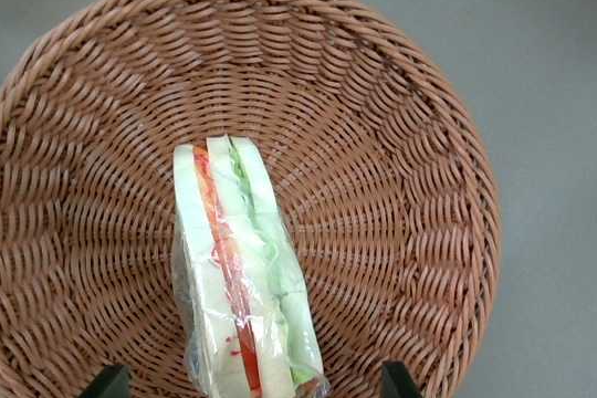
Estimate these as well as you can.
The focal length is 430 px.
(1) Calculate the tool-frame translation, excluding approach, that aligns the gripper with the wrapped wedge sandwich. (Unit: cm) Answer in JSON. Count left and down as positive.
Solution: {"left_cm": 0.6, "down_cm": -1.9}
(2) How far off are the gripper fingertips from the round reddish-brown wicker basket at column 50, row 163, in cm? Answer in JSON.
Solution: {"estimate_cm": 17.5}
(3) find the forward offset of the wrapped wedge sandwich from the fingertips along the gripper's pointing direction
(Unit: cm) Answer in JSON.
Solution: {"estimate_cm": 3.0}
